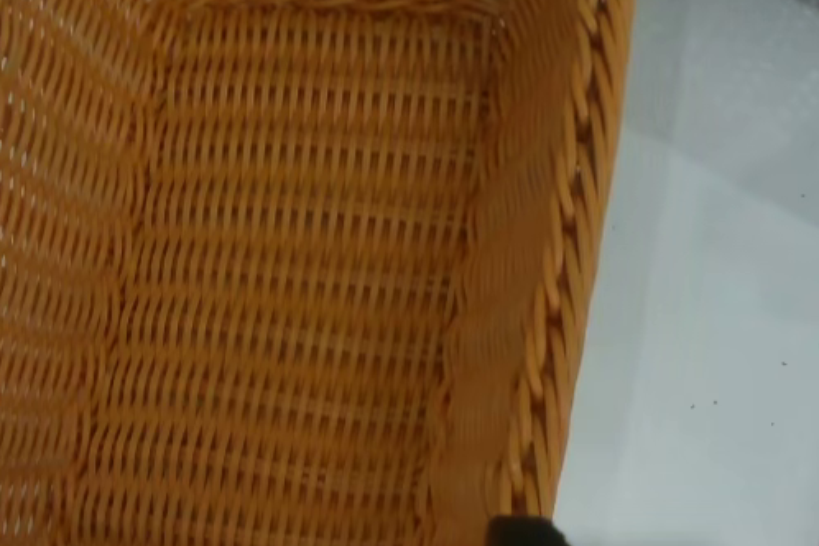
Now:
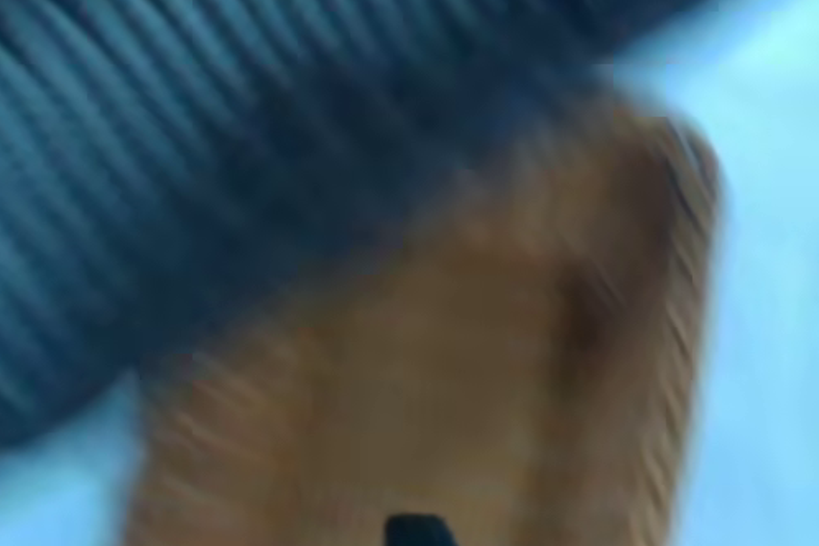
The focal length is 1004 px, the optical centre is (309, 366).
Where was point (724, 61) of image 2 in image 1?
out of view
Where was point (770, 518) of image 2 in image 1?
out of view
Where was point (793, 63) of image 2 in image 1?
out of view
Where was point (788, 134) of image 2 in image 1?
out of view
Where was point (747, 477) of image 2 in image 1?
out of view
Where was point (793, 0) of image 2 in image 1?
out of view
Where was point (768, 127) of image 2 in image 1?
out of view
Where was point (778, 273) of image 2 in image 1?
out of view
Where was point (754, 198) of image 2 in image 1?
out of view
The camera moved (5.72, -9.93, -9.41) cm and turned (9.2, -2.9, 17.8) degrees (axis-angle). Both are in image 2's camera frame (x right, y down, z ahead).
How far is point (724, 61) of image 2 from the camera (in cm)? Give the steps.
Match in image 1: out of view, so can't triangulate
Depth by eye ≈ 49.2 cm
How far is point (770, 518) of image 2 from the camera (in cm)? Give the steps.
Match in image 1: out of view, so can't triangulate
Depth by eye ≈ 44.3 cm
